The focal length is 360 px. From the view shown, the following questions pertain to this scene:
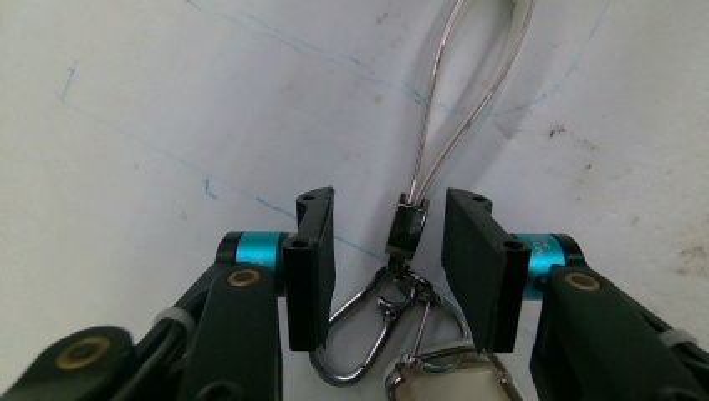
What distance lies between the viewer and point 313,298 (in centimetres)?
7.4

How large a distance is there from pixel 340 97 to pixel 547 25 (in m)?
0.069

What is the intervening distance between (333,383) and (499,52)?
122 mm

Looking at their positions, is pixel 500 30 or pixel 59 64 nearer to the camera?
pixel 500 30

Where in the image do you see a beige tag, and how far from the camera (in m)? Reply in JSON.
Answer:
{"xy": [442, 381], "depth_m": 0.109}

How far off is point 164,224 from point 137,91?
0.164 ft

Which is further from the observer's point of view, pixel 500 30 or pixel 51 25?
pixel 51 25

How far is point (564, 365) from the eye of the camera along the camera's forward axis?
2.47 inches

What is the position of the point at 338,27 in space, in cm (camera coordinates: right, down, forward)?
(-0.5, -5.8, 12.1)

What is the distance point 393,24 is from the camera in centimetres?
11.9

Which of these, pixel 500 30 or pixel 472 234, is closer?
pixel 472 234

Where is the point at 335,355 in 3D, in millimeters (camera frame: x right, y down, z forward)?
(-7, 54, 126)

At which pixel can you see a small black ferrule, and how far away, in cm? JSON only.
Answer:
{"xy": [408, 226], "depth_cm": 10.7}

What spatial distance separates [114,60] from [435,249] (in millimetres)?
134

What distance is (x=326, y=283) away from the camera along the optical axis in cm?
8.4

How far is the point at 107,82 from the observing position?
0.133m

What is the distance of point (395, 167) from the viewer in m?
0.121

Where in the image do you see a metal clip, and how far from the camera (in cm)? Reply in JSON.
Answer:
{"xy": [357, 335], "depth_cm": 12.5}

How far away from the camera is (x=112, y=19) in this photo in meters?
0.132

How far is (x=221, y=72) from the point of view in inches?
5.02
